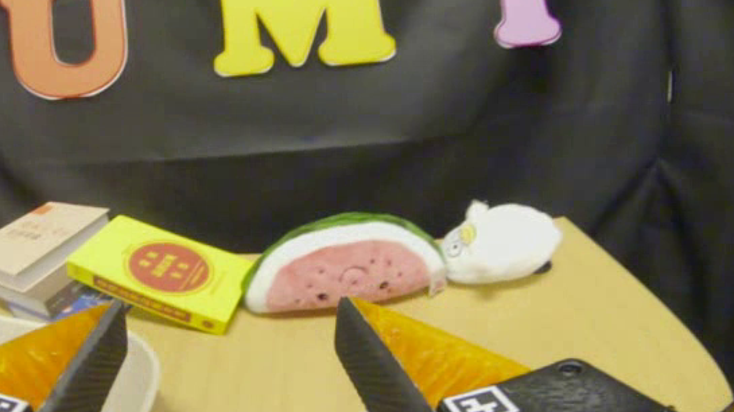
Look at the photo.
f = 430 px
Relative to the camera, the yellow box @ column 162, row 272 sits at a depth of 60 cm.
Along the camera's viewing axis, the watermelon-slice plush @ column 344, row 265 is 61 cm out.
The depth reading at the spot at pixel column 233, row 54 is 73 cm.
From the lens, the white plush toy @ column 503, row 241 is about 64 cm away.
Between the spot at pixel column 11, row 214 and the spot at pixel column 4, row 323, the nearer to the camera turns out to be the spot at pixel column 4, row 323.
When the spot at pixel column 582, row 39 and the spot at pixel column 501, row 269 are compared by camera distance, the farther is the spot at pixel column 582, row 39.
